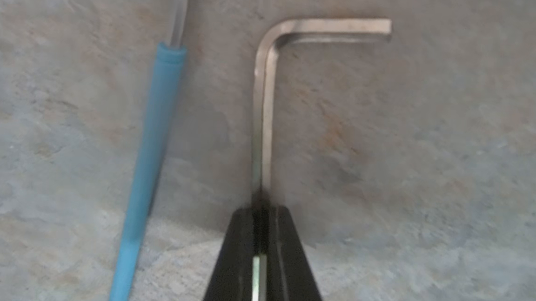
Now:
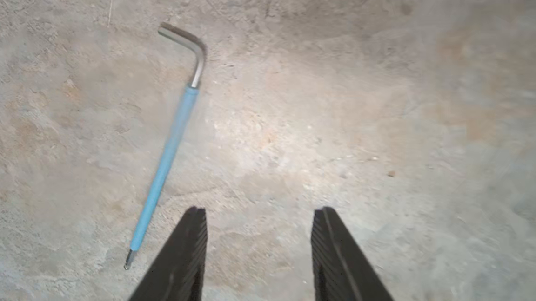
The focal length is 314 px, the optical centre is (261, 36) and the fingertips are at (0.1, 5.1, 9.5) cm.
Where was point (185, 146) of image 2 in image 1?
[174, 166]
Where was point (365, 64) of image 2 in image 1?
out of view
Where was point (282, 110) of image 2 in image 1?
[364, 72]
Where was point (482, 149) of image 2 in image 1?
out of view
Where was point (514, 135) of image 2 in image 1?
out of view
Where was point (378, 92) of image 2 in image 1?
out of view
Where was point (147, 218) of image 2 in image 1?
[124, 289]
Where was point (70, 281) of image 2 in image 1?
out of view
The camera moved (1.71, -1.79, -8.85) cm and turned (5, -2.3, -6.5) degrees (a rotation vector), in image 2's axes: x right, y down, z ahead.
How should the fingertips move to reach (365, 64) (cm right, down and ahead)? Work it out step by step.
Same point in image 1: out of view, so can't triangulate
Depth by eye ≈ 15.6 cm
Right of the camera = (x − centre x) × depth / focal length = (365 − 261) × 15.6 / 314 = 5.2 cm
Down from the camera = (y − centre y) × depth / focal length = (64 − 36) × 15.6 / 314 = 1.4 cm
Offset = (right, down, depth) − fingertips = (5.2, 1.4, 15.6) − (0.1, 5.1, 9.5) = (5.1, -3.7, 6.1) cm
Is that point where the fingertips would close? no
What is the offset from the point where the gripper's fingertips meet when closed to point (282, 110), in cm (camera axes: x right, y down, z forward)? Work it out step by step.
Same point in image 1: (364, 72)
Lens distortion: small
Without the rotation = (364, 72) rotated by (-5, 2.3, 6.5) degrees = (373, 113)
Parallax in x = 373 − 282 = 91 px
Pixels from centre = 373 − 261 = 112 px
Depth = (focal length × move right − pixels from centre × move ahead) / parallax = (314 × 1.71 − 112 × (-8.85)) / 91 = (536.94 − (-991.2)) / 91 = 1528.14 / 91 = 16.8 cm
Right of the camera ≈ 1.1 cm
Down from the camera ≈ 3.7 cm
Offset = (right, down, depth) − fingertips = (1.1, 3.7, 16.8) − (0.1, 5.1, 9.5) = (1.0, -1.4, 7.3) cm
Is that point where the fingertips would close? no
